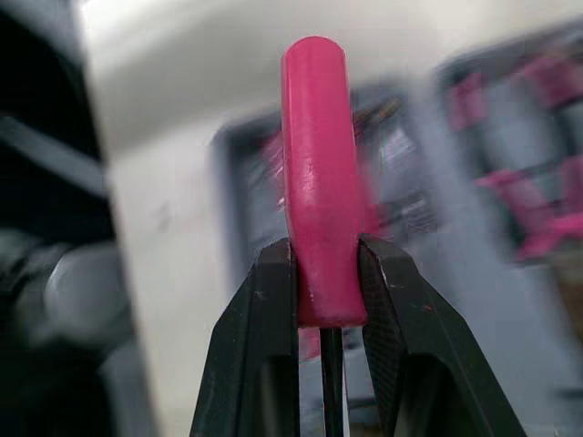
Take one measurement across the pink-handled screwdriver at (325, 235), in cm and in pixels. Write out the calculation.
Physical span ≈ 1.8 cm
Edges: (290, 238), (358, 234)
Apparent span = √((358 - 290)² + (238 - 234)²) = 68 px
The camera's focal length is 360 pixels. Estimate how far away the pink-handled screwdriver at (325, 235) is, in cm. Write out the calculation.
Depth = focal length × physical span / apparent span = 360 × 1.8 / 68 = 9.5 cm
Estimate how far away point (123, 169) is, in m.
0.254
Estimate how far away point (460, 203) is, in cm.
18.0
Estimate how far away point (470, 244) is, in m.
0.173
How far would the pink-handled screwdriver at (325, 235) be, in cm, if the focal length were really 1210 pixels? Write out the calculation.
Depth = focal length × physical span / apparent span = 1210 × 1.8 / 68 = 32.0 cm
